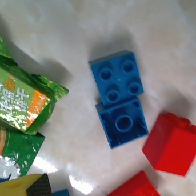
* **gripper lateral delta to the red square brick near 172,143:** right: 0.032m
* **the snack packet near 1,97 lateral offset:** left: 0.082m
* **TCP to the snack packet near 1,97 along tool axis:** 0.058m
